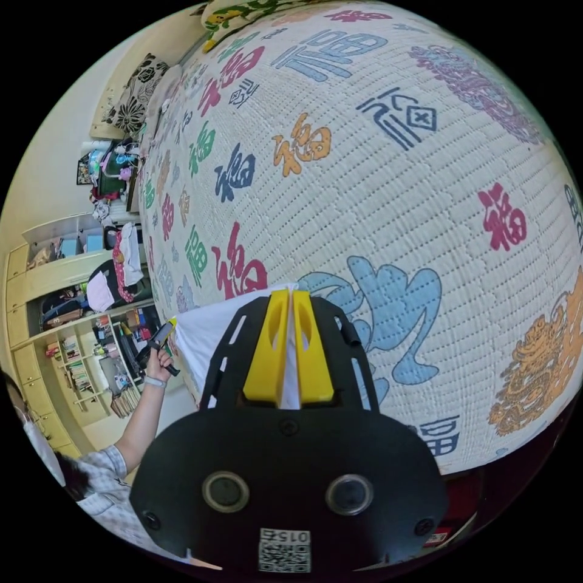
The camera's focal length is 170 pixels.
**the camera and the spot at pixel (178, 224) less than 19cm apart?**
No.

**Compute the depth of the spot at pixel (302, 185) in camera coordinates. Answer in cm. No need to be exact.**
~14cm.

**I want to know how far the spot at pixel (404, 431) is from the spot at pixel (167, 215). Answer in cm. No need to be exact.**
~55cm.

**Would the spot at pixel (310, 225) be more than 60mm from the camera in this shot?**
Yes.

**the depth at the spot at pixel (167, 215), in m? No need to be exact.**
~0.35m.

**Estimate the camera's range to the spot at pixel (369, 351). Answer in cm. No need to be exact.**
~14cm.

